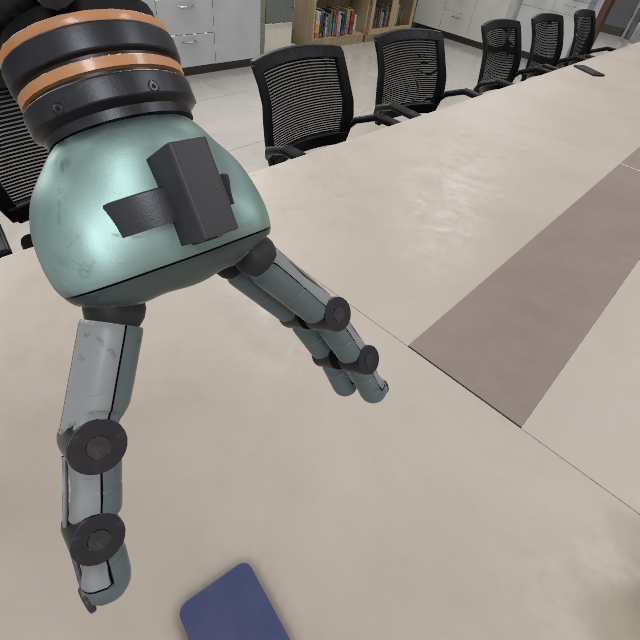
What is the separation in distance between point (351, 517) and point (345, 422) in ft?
0.39

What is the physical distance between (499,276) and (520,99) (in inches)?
48.25

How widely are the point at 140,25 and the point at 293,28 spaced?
5.46 m

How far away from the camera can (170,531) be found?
1.445 ft

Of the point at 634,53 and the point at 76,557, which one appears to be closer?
the point at 76,557

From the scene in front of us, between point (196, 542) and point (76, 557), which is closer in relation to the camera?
point (76, 557)

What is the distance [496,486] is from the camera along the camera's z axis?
0.52m

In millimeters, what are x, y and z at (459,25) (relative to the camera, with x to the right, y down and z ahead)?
(1852, -3910, 5574)

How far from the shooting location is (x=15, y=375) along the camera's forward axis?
21.57 inches

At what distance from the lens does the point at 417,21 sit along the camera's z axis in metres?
5.92

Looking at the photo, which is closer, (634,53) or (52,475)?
(52,475)

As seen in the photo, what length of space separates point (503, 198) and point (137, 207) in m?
1.08

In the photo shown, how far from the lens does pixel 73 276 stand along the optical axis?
5.49 inches

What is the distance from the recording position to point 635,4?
7.25 metres

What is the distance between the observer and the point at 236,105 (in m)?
3.26

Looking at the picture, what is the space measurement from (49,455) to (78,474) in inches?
16.24

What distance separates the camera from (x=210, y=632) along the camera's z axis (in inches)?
14.90

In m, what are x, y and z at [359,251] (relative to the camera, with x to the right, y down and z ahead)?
(0.078, -0.135, 0.825)

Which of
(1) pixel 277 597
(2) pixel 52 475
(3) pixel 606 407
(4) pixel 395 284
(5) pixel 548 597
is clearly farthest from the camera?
(4) pixel 395 284

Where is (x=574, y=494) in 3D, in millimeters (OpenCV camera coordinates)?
(316, 216, 521)

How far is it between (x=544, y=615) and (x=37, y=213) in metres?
0.55

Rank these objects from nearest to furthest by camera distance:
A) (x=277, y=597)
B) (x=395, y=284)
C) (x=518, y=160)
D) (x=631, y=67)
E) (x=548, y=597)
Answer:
(x=277, y=597)
(x=548, y=597)
(x=395, y=284)
(x=518, y=160)
(x=631, y=67)

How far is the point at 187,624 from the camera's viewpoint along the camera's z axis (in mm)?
381
